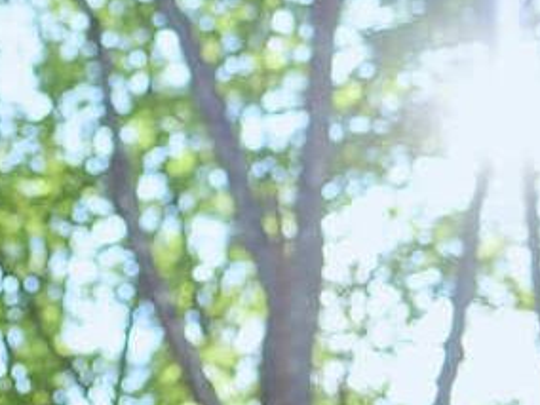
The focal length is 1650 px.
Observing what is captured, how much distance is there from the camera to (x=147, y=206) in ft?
47.5

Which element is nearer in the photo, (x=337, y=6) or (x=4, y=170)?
(x=337, y=6)

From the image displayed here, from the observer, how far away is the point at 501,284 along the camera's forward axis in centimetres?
1213

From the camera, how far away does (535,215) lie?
37.9 ft

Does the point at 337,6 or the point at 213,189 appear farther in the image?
the point at 213,189

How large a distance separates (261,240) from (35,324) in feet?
14.6

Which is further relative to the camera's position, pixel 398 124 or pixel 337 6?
pixel 398 124

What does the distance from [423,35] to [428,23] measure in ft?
0.32

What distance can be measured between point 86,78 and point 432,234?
366cm

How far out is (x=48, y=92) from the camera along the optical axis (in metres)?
14.1

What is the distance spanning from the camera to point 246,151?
13119mm

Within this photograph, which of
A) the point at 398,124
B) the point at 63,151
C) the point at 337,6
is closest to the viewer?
the point at 337,6

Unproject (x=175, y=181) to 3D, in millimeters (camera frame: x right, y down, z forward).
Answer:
(-812, -180, 14276)

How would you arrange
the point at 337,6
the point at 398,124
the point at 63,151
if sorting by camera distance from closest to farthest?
the point at 337,6
the point at 398,124
the point at 63,151

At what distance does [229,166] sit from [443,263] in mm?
2791

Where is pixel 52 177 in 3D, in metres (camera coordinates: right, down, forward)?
(-1.88, -0.21, 14.24)

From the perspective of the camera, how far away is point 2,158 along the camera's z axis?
14309mm

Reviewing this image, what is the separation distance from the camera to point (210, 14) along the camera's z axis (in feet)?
44.8

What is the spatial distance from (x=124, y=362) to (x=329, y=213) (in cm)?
277

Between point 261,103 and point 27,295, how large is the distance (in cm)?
255

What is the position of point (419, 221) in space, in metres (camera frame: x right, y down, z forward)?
(1.08, 0.13, 12.22)

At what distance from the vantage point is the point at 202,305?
14.7 meters

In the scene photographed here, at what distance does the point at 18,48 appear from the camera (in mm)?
14301
